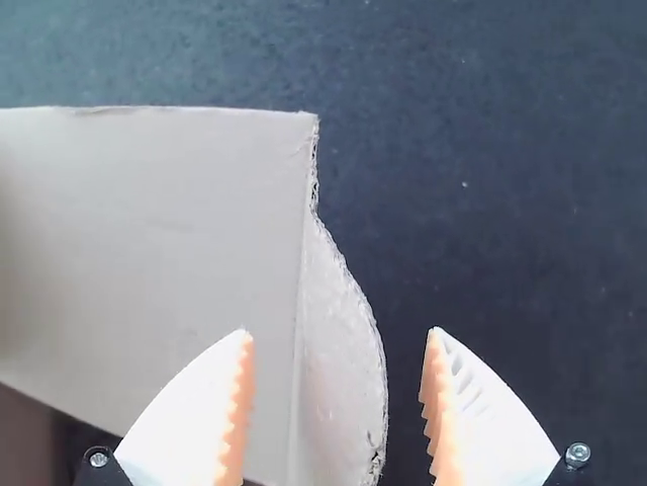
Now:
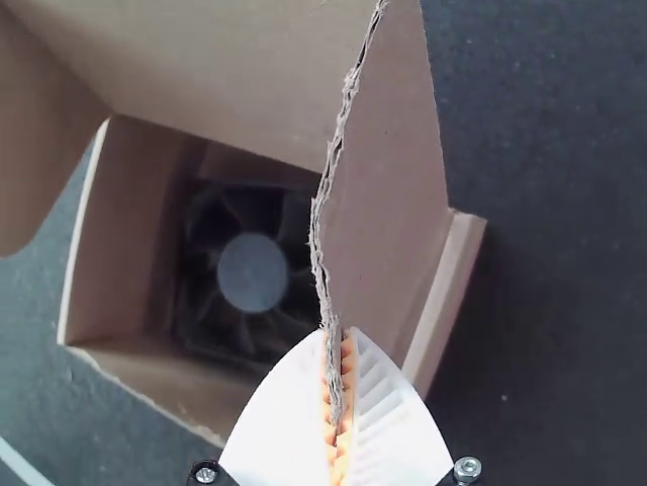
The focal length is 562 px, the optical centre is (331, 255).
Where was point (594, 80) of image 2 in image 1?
[481, 311]
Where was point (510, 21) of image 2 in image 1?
[388, 250]
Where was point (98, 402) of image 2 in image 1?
out of view
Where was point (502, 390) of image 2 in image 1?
out of view
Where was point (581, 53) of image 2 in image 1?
[468, 280]
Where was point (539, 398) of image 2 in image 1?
out of view
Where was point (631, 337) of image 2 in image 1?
out of view
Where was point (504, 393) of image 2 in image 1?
out of view
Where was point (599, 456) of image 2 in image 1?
out of view
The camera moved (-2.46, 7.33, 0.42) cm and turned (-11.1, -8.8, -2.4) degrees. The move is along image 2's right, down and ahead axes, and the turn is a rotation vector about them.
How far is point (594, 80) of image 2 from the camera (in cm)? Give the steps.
In image 1: (481, 311)
Lens distortion: too large to triangulate
Depth by eye ≈ 24.9 cm
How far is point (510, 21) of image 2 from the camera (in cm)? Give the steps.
In image 1: (388, 250)
Lens distortion: too large to triangulate
Depth by eye ≈ 26.4 cm
